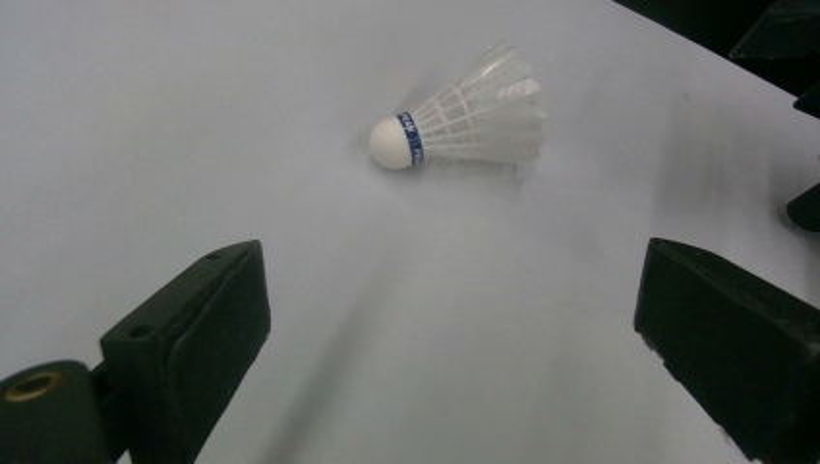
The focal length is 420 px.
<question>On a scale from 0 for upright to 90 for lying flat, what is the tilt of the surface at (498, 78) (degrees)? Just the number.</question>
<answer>53</answer>
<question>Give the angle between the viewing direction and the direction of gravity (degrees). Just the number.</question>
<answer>32</answer>
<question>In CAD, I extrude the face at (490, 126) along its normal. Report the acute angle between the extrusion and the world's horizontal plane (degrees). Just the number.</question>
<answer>30</answer>
